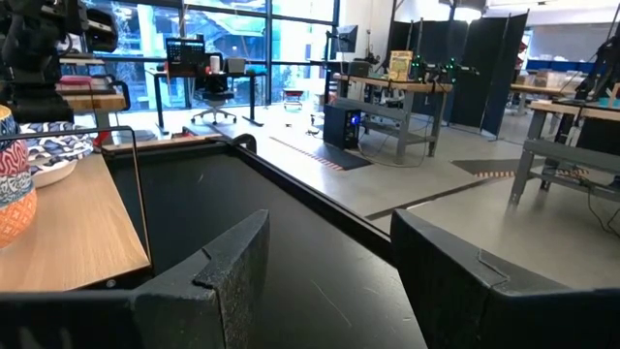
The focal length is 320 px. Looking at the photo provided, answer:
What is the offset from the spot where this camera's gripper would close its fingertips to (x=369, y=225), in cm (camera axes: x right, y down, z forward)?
(7.9, 5.6, 35.0)

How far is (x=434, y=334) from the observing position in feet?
0.27

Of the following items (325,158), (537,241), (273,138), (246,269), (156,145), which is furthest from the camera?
(273,138)

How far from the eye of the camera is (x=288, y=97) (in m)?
5.39

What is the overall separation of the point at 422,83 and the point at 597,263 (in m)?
1.89

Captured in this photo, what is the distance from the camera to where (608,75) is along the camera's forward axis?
2065mm

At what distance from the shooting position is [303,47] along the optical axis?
17.089 feet

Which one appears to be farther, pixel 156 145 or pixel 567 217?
pixel 567 217

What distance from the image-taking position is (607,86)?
6.880 feet

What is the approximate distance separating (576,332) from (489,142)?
5.19 m

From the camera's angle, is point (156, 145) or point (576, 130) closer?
point (156, 145)

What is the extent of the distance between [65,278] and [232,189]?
0.32 meters

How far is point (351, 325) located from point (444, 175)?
3.35 metres

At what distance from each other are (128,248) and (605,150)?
2899 mm

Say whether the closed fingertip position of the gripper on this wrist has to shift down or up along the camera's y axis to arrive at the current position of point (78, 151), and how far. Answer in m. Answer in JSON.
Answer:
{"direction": "up", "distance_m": 0.054}

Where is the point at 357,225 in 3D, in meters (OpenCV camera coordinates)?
(0.074, 0.075, 0.463)

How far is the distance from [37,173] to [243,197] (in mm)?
291

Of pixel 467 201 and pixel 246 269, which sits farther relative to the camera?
pixel 467 201

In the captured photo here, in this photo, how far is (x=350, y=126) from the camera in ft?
13.37

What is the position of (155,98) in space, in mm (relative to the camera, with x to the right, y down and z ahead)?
(-2176, -1084, 4495)

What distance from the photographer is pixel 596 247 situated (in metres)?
2.22

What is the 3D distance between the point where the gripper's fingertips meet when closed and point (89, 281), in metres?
0.28

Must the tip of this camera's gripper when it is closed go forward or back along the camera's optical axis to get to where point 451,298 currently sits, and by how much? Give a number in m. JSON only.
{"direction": "back", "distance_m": 0.035}

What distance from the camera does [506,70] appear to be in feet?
13.20

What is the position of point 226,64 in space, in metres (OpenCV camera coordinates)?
(-1.125, -1.515, 4.353)

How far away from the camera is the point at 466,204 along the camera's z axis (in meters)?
2.76

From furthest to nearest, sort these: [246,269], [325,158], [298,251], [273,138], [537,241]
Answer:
[273,138]
[325,158]
[537,241]
[298,251]
[246,269]
